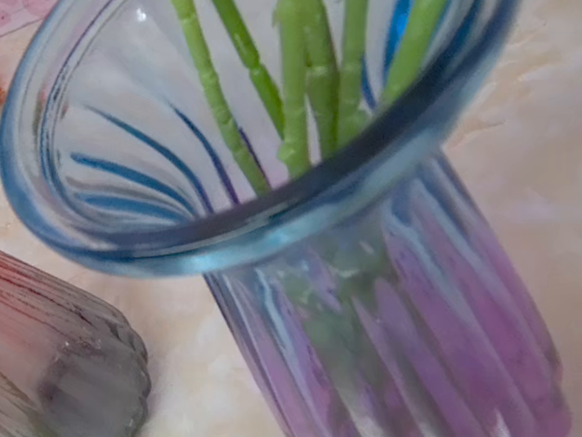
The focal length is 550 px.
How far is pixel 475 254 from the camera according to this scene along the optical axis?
157mm

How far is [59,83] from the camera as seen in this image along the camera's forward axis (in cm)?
12.0

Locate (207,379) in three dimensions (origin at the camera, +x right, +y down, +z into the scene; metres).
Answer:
(-0.048, 0.084, 0.311)

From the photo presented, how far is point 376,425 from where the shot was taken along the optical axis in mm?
174

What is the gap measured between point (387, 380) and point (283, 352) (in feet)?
0.091

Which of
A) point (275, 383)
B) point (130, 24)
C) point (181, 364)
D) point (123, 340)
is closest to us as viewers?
point (130, 24)

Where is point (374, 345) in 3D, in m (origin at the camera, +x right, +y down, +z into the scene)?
(0.018, 0.029, 0.148)

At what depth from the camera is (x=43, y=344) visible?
0.244 meters

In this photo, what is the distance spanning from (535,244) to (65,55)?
0.793ft

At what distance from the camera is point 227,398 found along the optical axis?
0.992 feet

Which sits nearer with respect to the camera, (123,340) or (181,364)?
(123,340)

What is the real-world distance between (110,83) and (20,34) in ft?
1.994

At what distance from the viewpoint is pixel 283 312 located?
0.448 feet

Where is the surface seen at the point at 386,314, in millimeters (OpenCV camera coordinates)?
(20, 21, 142)

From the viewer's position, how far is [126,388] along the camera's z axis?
0.290 m

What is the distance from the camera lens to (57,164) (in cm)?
10.9

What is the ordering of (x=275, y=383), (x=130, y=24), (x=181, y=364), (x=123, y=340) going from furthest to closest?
(x=181, y=364), (x=123, y=340), (x=275, y=383), (x=130, y=24)

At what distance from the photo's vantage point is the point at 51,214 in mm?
90

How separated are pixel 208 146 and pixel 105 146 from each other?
0.034m

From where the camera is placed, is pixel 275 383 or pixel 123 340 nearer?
pixel 275 383

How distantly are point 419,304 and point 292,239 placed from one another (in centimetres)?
7.6

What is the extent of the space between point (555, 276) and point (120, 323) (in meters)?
0.210
